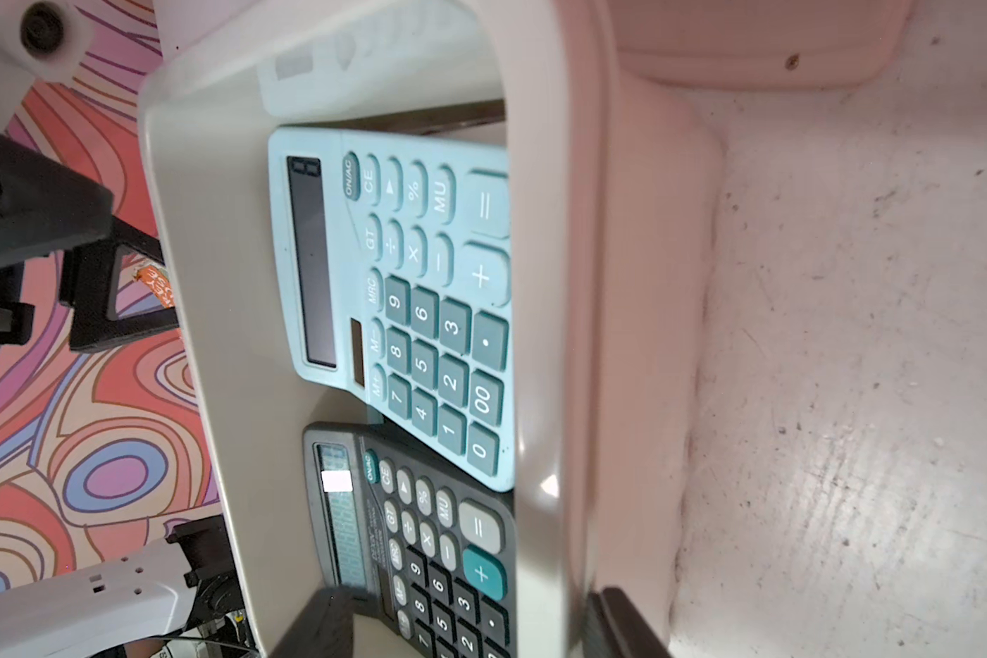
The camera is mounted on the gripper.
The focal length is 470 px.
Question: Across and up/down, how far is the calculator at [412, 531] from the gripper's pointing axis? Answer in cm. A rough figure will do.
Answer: 3 centimetres to the left, 8 centimetres down.

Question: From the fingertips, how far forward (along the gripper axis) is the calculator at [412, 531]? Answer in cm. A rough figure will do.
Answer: 9 centimetres.

